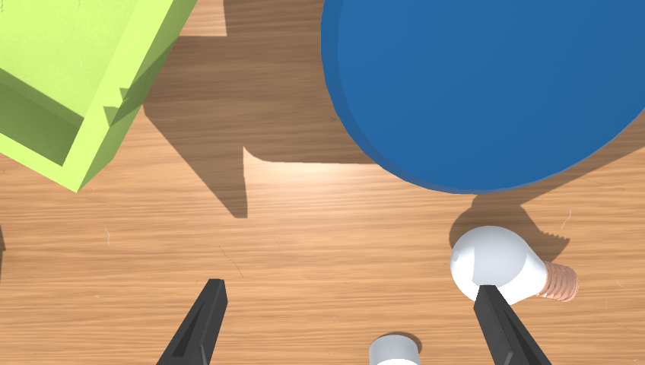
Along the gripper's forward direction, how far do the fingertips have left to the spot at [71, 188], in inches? around 0.5 inches
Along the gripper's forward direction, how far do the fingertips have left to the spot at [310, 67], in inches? around 1.4 inches
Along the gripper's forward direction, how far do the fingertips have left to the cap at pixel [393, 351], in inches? around 1.0 inches
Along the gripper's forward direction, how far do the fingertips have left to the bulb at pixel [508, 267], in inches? around 0.3 inches
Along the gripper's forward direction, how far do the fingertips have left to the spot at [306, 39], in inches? around 1.4 inches
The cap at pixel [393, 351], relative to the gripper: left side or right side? right
